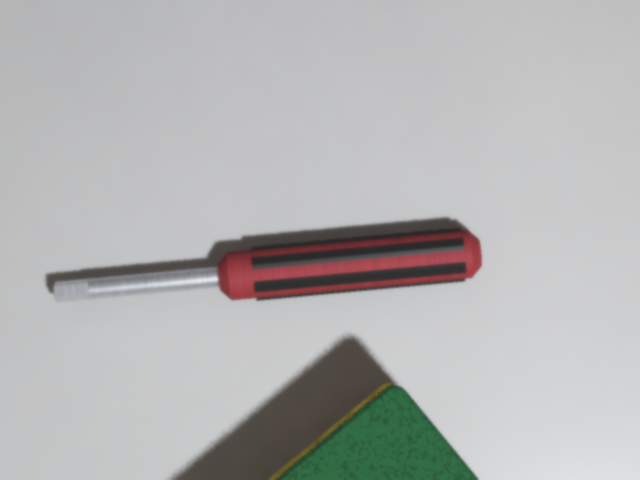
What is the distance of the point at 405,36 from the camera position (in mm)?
439

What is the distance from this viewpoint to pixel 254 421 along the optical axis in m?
0.430

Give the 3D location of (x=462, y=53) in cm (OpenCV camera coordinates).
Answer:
(4.2, -5.5, 43.8)

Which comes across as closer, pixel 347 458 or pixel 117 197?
pixel 347 458

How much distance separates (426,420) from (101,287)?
10.1 cm

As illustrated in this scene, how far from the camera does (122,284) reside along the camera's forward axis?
423 mm

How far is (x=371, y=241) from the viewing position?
0.422 meters

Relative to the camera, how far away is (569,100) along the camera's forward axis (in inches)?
17.21

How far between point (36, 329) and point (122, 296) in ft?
0.087

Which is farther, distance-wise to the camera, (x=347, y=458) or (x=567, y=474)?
(x=567, y=474)

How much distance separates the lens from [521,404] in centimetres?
43.0

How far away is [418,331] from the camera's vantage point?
0.432m

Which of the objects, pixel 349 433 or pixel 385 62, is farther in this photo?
pixel 385 62

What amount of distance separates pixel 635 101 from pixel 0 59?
18.6 centimetres

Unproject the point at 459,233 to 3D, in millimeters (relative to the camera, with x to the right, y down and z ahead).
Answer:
(39, -2, 423)

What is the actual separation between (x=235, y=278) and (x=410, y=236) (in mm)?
51

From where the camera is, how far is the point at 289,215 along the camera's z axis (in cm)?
43.5
